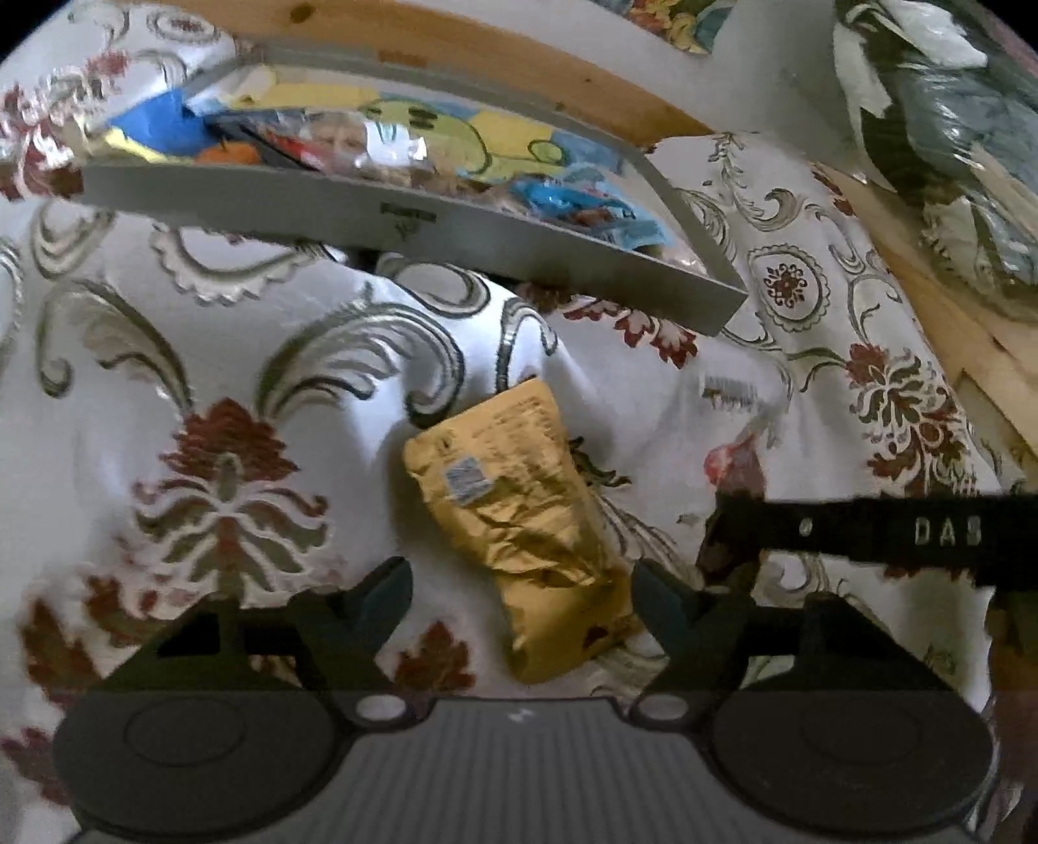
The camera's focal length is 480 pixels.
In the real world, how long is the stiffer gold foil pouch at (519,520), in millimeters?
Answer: 97 mm.
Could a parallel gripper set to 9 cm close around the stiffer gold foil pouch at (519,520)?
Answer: Yes.
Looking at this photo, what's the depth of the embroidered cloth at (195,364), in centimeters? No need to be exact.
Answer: 12 cm.
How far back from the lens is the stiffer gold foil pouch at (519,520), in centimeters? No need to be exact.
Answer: 16 cm.
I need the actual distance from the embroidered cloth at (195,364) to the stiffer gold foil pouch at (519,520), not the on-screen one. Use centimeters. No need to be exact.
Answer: 12 cm.
